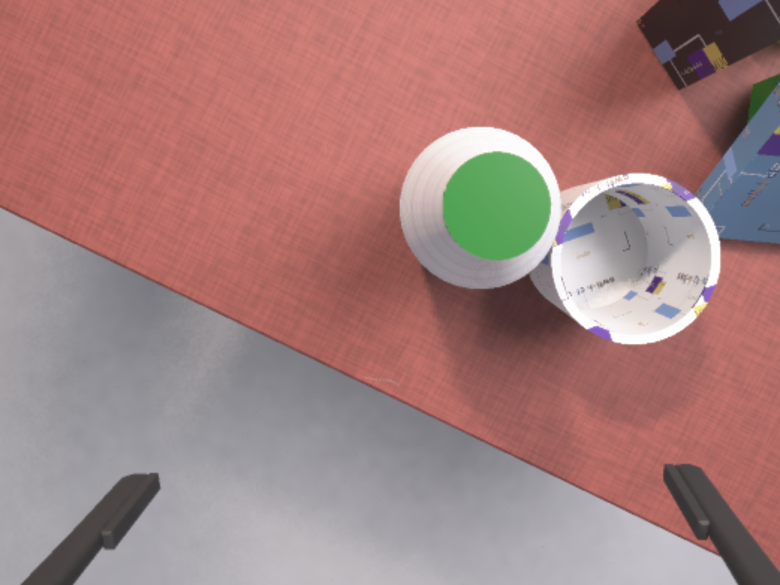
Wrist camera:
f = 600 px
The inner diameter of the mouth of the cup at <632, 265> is 65 millimetres.
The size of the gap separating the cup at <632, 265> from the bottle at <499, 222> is 8 millimetres.
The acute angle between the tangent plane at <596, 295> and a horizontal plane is 0 degrees.
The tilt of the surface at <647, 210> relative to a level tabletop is 89 degrees.
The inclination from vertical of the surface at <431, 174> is 26 degrees.
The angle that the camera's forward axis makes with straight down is 8 degrees.
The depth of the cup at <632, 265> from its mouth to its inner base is 72 millimetres.
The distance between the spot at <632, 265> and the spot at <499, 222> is 184 millimetres.
